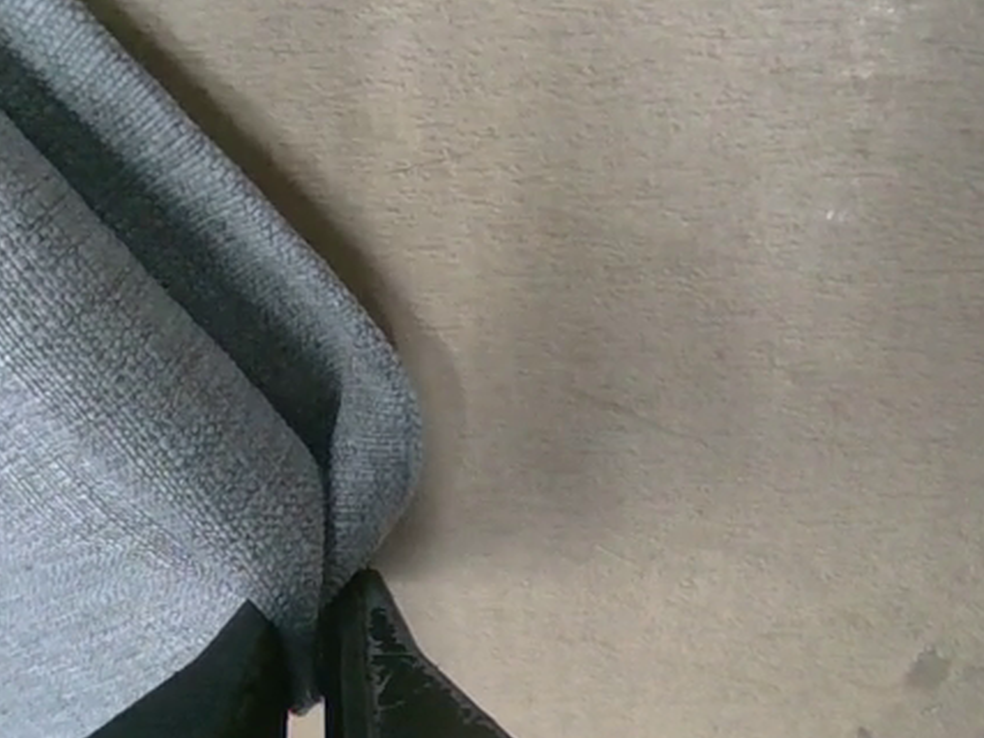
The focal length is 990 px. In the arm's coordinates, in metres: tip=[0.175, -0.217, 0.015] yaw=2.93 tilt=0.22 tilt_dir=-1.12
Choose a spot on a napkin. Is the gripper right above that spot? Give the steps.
Napkin: pixel (353, 483)
Where the gripper would land: (324, 589)
Error right in the image ≈ 0.003 m
Error up in the image ≈ 0.018 m
Image right, in the arm's axes = (cos(yaw), sin(yaw)) = (cos(2.93), sin(2.93)) = (-0.978, 0.210)
Image up, in the arm's axes = (-sin(yaw), cos(yaw)) = (-0.210, -0.978)
Move = error right * image right + error up * image up = 0.003 * (-0.978, 0.210) + 0.018 * (-0.210, -0.978) = (-0.007, -0.017) m
Target = tip + move = (0.175, -0.217) + (-0.007, -0.017) = (0.168, -0.234) m
Distance to move = sqrt((-0.007)^2 + (-0.017)^2) = 0.018 m
Lined up (within 0.02 m)? 0.018 < 0.02, so yes
